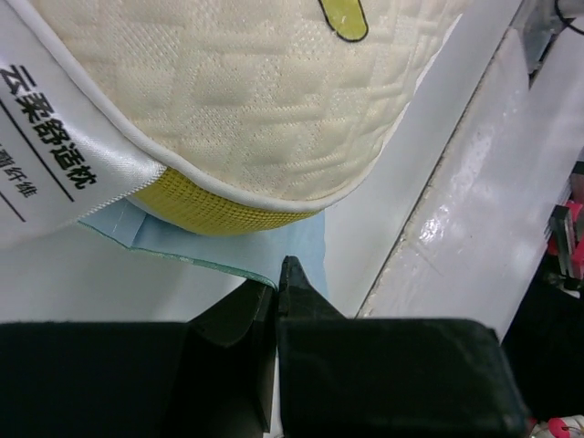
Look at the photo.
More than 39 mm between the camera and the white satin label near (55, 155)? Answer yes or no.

yes

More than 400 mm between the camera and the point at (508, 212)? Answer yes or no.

yes

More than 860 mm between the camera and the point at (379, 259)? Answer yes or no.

no

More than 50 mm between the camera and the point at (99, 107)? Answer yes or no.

yes

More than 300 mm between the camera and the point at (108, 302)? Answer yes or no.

no

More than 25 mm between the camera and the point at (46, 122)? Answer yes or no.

yes

